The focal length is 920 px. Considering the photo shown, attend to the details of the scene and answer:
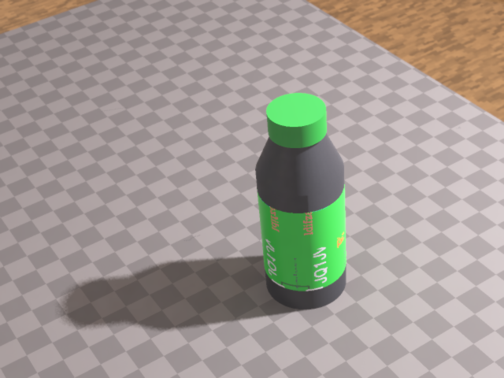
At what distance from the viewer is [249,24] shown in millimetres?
778

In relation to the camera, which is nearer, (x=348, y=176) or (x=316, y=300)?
(x=316, y=300)

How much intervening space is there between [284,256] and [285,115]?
0.08m

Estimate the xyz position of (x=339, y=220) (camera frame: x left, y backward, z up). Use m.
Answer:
(-0.046, -0.488, -0.017)

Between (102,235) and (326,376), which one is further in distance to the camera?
(102,235)

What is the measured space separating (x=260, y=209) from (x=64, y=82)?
29.8 cm

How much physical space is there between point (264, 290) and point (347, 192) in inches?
3.98

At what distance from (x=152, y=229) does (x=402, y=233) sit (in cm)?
15.6

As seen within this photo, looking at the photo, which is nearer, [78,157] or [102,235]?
[102,235]

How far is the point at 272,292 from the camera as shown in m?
0.52

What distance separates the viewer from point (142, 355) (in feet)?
1.64

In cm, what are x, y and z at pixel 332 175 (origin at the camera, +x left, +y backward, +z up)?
(-4.1, -46.9, 0.7)

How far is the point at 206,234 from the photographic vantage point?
1.881ft

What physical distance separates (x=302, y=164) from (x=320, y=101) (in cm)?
3.3

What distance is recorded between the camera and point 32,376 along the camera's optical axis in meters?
0.49

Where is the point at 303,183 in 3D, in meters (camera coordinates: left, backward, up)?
(-0.026, -0.463, 0.003)

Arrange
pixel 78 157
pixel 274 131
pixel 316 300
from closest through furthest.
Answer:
pixel 274 131, pixel 316 300, pixel 78 157

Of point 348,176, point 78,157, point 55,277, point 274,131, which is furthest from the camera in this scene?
point 78,157

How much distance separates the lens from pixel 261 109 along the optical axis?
0.68 m

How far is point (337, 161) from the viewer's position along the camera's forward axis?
0.47m

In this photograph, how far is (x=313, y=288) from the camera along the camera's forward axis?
50.7cm

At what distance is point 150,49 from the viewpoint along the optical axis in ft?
2.49

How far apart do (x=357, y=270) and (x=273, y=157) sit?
4.29 inches
